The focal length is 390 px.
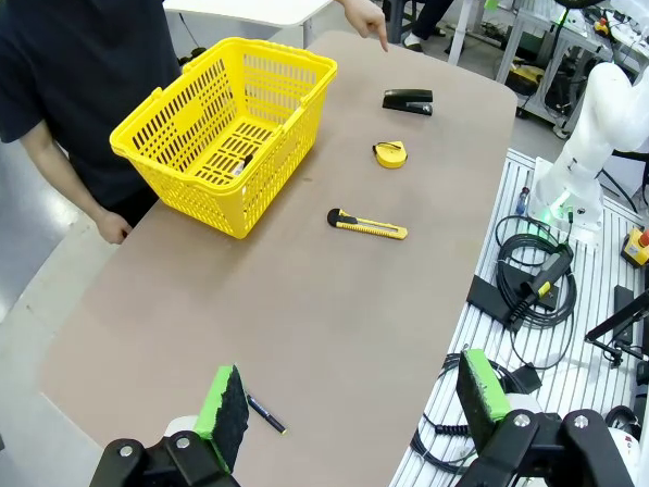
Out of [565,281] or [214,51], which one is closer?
[214,51]

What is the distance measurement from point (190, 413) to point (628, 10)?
2.910m

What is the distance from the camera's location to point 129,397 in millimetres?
530

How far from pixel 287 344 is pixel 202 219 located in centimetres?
26.2

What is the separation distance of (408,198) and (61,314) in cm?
158.8

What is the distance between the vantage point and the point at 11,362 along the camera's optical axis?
134.1cm

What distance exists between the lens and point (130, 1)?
579 millimetres

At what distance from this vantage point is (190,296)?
0.624 metres

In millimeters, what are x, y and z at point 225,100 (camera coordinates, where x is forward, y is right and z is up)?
(773, -207, 299)

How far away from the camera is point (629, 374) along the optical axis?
0.684 meters

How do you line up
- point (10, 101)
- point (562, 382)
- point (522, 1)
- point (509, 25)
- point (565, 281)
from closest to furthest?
point (10, 101) < point (562, 382) < point (565, 281) < point (522, 1) < point (509, 25)

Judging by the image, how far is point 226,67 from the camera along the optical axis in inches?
28.72

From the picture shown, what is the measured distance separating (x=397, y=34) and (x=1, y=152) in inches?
117.44

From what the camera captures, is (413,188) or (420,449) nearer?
(420,449)

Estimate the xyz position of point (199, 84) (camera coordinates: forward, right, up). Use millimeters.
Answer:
(686, -239, 304)

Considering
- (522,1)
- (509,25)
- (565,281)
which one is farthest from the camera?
(509,25)

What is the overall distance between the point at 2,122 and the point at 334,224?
26.91 inches

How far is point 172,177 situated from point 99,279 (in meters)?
0.276

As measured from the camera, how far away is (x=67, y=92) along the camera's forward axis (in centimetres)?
60.1

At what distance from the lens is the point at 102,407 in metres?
0.518

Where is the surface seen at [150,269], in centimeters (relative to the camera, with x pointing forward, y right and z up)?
(64.7, -30.6, -4.5)

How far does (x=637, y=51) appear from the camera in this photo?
1.480m

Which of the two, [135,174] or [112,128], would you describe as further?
[135,174]
